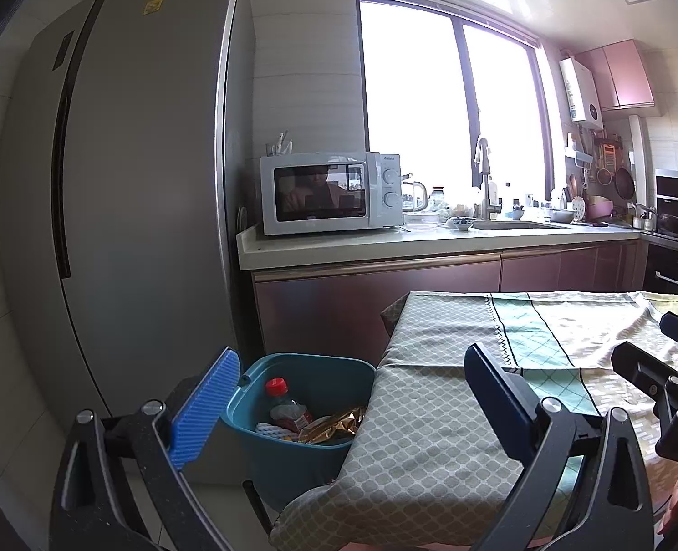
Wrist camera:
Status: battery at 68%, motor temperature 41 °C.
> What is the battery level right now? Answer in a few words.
68%
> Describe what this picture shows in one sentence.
A kitchen with a tall grey fridge, a white microwave on the counter, a blue bin holding trash and a table covered with a patterned cloth, seen between dark gripper parts.
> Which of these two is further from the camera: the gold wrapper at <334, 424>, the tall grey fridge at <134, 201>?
Farther: the tall grey fridge
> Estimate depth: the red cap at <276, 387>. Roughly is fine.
About 16 inches from the camera.
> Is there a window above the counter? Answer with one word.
Yes
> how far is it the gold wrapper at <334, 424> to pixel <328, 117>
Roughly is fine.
I'd say 46 inches.
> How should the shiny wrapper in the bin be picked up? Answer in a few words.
Pinch a raised edge gently
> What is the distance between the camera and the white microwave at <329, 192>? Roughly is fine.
It's about 33 inches away.
